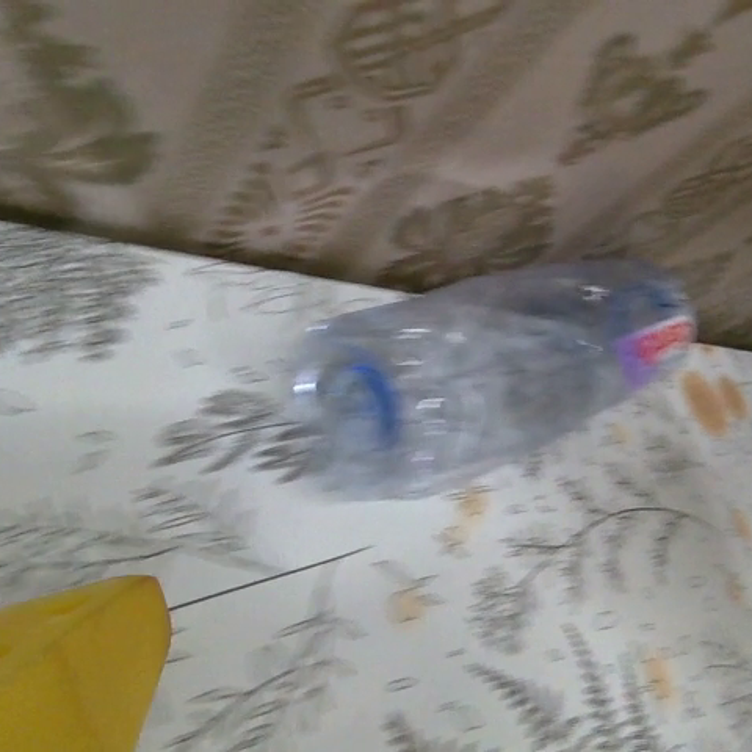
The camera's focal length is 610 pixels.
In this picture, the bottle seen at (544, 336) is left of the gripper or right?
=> Right.
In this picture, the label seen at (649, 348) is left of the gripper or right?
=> Right.
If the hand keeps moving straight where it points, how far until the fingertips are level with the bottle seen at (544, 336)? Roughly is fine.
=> About 9 centimetres.
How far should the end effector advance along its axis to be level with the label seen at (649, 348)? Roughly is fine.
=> About 12 centimetres.
